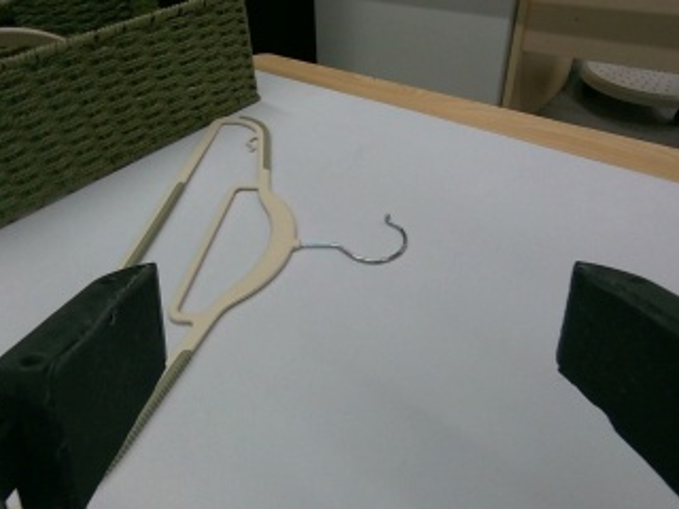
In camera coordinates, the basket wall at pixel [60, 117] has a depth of 14.9 inches.
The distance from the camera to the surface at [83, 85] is 15.1 inches.
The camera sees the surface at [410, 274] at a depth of 12.2 inches.
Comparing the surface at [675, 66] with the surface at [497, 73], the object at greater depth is the surface at [497, 73].
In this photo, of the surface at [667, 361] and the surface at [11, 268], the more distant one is the surface at [11, 268].
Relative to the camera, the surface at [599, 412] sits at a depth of 9.0 inches.
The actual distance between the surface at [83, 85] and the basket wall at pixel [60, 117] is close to 1.3 inches.
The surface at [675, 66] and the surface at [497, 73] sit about 17.7 inches from each other.
